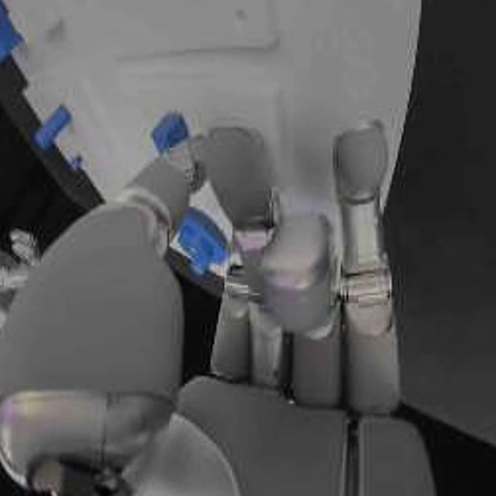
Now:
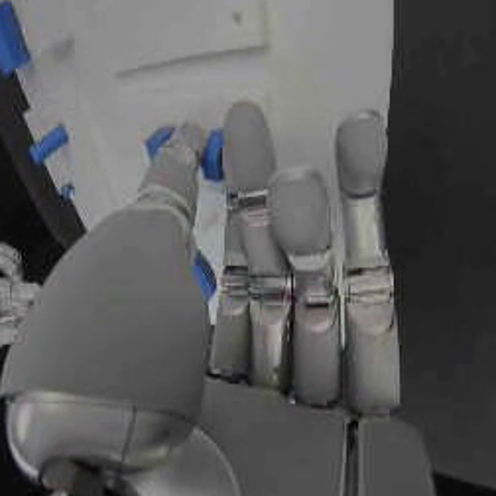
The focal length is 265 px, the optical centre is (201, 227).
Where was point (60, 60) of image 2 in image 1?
[53, 41]
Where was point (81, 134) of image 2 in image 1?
[85, 114]
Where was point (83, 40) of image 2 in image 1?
[76, 24]
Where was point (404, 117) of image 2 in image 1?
[422, 125]
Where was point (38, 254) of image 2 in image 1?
[53, 209]
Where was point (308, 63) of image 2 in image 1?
[321, 64]
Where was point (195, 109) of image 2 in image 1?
[201, 100]
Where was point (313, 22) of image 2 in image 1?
[329, 22]
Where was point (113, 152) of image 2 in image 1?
[119, 130]
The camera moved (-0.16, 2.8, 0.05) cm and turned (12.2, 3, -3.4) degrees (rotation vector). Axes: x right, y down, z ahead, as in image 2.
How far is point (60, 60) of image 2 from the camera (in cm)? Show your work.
Same point in image 1: (53, 41)
Lens distortion: too large to triangulate
Depth by eye: about 20.0 cm
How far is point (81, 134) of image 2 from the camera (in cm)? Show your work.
Same point in image 1: (85, 114)
Lens distortion: too large to triangulate
Depth by eye: about 23.1 cm
